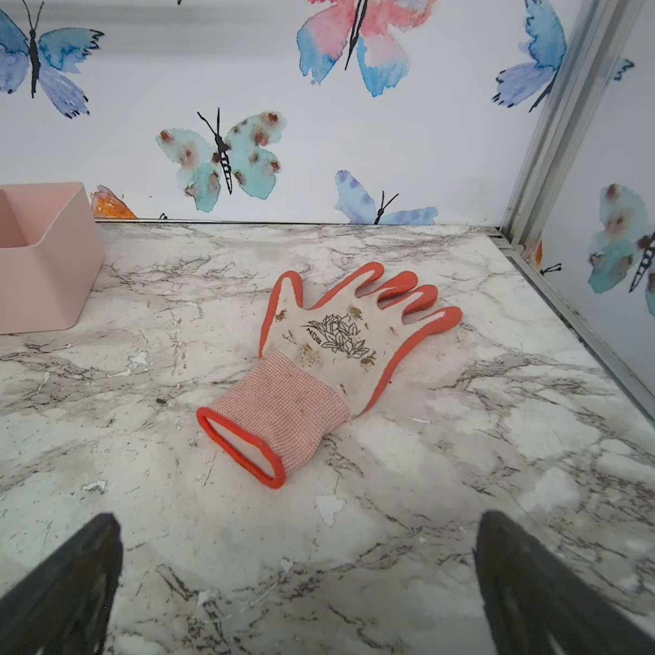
Suppose you drive the end effector forward by 0.069 m. Would you still come up short of the glove at pixel (329, 351)? Write 1 for yes and 0 for no. -> 1
Is the glove at pixel (329, 351) right of the gripper or left of it? Reply in plain English. -> Should be right.
